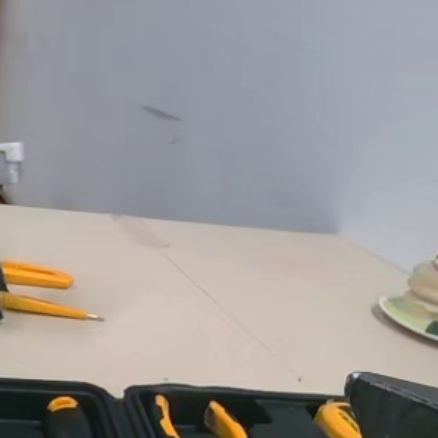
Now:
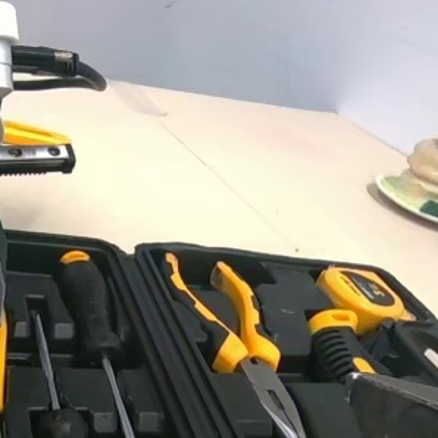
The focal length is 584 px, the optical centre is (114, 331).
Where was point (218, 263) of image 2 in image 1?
[210, 403]
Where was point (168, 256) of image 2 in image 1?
[158, 399]
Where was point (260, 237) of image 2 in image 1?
[261, 367]
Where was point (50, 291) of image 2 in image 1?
out of view
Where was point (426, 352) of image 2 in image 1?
out of view
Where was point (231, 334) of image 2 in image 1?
out of view
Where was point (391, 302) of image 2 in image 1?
out of view
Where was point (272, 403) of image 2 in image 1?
out of view
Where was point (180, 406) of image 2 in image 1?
out of view
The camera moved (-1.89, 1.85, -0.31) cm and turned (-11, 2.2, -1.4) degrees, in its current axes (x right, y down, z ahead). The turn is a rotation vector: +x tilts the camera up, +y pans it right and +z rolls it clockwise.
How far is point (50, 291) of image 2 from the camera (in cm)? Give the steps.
Match in image 1: out of view, so can't triangulate
Depth: about 29.3 cm
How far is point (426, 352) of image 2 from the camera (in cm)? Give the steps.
Match in image 1: out of view, so can't triangulate
Depth: about 35.1 cm
